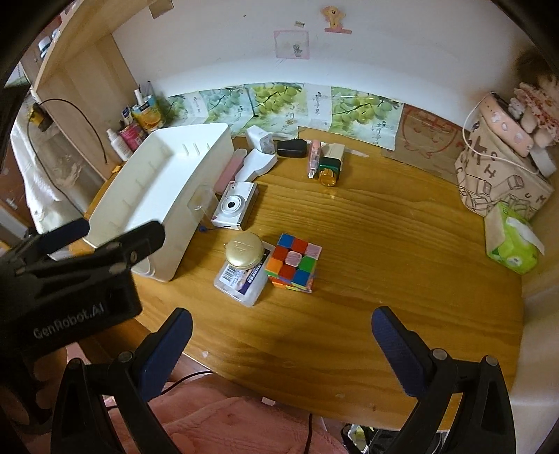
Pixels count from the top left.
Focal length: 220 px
What's the distance from my viewpoint to the table at [384, 244]?
A. 140 millimeters
B. 669 millimeters
C. 1459 millimeters
D. 306 millimeters
-> D
Find the depth of point [437, 220].
A. 672 millimeters
B. 310 millimeters
-> B
How far away from the viewer does point [288, 136] sit?
A. 430 millimeters
B. 1808 millimeters
C. 882 millimeters
D. 3706 millimeters
-> A
What's the straight distance from the table at [384, 244] over to point [107, 271]?
A. 118 millimeters
B. 198 millimeters
C. 332 millimeters
-> C
Point [274, 105]: more than 700 millimeters from the lens or not?
A. No
B. Yes
-> A
Work out which of point [262, 353] and point [107, 271] is closer to the camera.
A. point [262, 353]
B. point [107, 271]
-> B
Estimate the real-world distance between point [274, 105] and point [282, 313].
A. 471 millimeters
B. 240 millimeters
-> A
